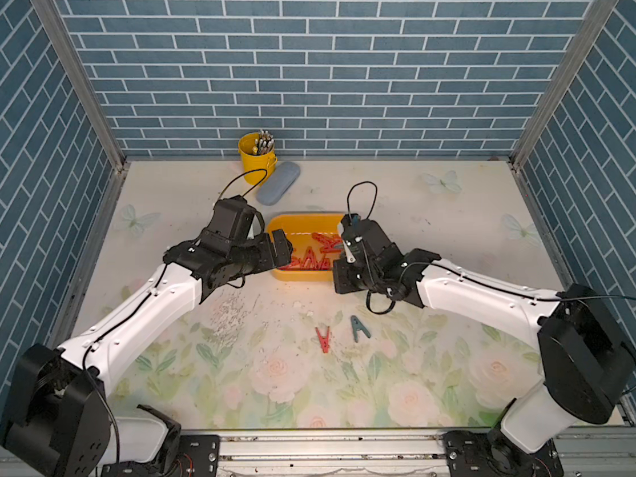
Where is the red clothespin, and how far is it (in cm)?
(324, 341), 88.5 cm
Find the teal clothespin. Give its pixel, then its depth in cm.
(354, 322), 90.9 cm
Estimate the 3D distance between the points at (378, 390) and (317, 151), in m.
0.68
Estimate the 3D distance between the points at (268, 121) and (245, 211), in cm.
55.8
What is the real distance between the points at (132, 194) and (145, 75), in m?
0.33
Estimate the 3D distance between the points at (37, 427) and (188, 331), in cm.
47.9
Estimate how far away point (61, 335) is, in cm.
92.9
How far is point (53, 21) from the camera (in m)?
0.92
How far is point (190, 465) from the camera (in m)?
0.74
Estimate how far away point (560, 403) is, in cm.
48.7
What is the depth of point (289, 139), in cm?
121.5
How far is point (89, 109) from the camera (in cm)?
110.3
